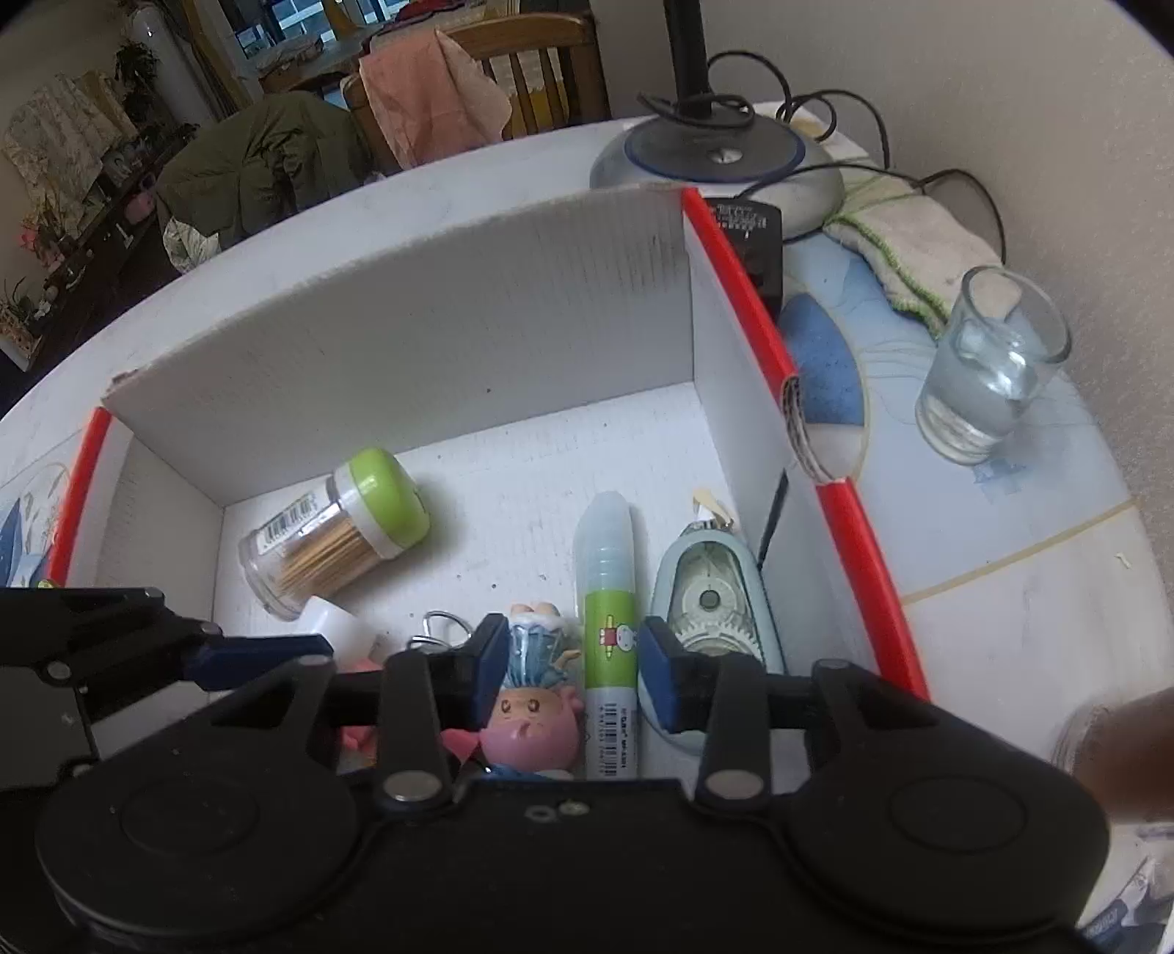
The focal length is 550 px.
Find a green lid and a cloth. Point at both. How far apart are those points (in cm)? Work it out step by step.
Green lid: at (385, 485), depth ≈ 20.7 cm
Cloth: at (434, 104), depth ≈ 76.8 cm
Gap across the image ≈ 72.5 cm
Depth gap = 76.8 - 20.7 = 56.1 cm
Distance = sqrt(gap across the image^2 + depth gap^2) = sqrt(72.5^2 + 56.1^2) = 91.7 cm
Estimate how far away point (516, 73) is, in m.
0.77
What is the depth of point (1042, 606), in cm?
17.1
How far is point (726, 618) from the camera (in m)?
0.19
